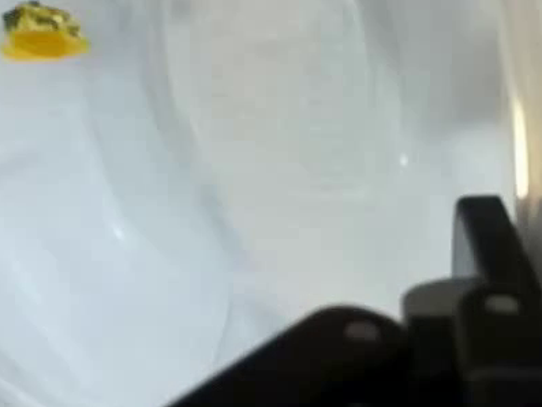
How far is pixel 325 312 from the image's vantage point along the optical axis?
125 millimetres

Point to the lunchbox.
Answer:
(287, 92)

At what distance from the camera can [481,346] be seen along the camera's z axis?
118mm

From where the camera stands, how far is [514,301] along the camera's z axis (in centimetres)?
12.7

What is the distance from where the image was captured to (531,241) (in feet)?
0.51

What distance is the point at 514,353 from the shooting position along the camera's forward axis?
0.380 feet
